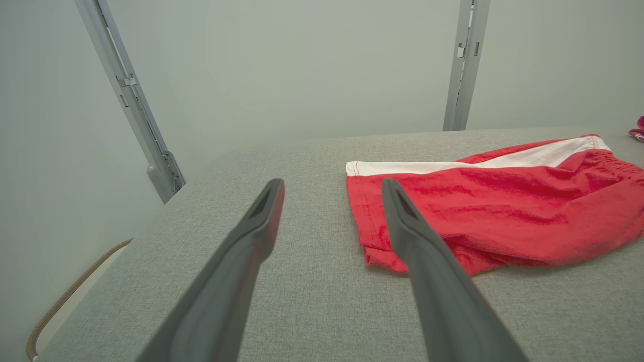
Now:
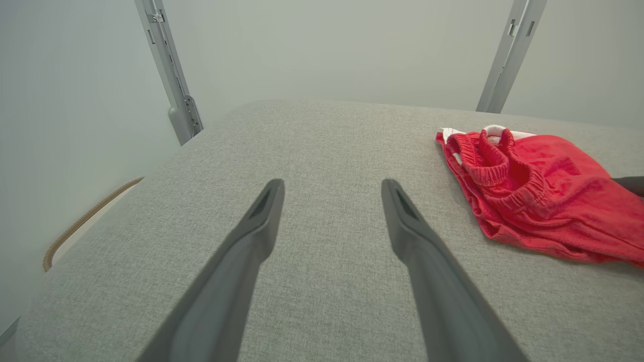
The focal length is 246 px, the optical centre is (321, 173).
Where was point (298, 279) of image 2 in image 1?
[288, 332]
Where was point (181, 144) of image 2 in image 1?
[163, 202]
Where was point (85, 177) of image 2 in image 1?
[66, 249]
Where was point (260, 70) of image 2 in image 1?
[235, 118]
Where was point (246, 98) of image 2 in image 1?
[224, 146]
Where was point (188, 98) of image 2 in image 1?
[166, 153]
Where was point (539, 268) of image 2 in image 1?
[514, 280]
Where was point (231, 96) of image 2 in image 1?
[209, 146]
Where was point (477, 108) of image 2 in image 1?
[443, 126]
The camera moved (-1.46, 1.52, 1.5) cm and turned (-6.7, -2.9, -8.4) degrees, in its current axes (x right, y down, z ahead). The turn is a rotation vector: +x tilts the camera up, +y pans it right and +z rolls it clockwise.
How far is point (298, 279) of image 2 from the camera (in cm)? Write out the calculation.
Same point in image 1: (288, 332)
Lens distortion: small
Corrected for the turn = (288, 332) rotated by (6.7, 2.9, 8.4) degrees = (283, 288)
Shift in x = 283 - 298 = -15 px
Pixels from centre = 283 - 321 = -38 px
Depth = (focal length × move right - pixels from centre × move ahead) / shift = (246 × (-1.46) - (-38) × 1.5) / (-15) = (-359.16 - (-57)) / (-15) = -302.16 / (-15) = 20.1 cm
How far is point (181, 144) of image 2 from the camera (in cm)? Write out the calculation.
Same point in image 1: (163, 202)
Lens distortion: small
Corrected for the turn = (163, 202) rotated by (6.7, 2.9, 8.4) degrees = (180, 151)
Shift in y = 151 - 144 = 7 px, too small to triangulate
Depth ≈ 84.0 cm
